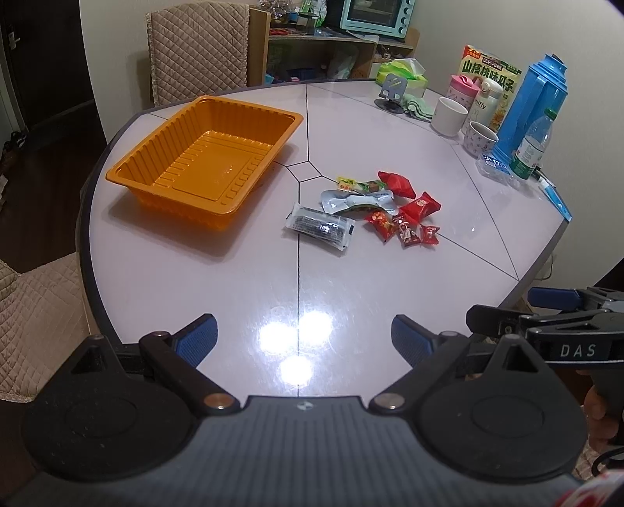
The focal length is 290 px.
Distance of pixel column 401, row 89 from the lens? Roughly is fine.

about 65 cm

Distance of pixel column 461, row 285 from the lens? Roughly is fine.

about 38 cm

Distance of pixel column 353, row 190 from the lens? Roughly is fine.

about 46 cm

Distance of pixel column 356, row 316 from the lens? Roughly is fine.

about 33 cm

Distance of pixel column 279, row 378 from the lens? Roughly is fine.

about 28 cm

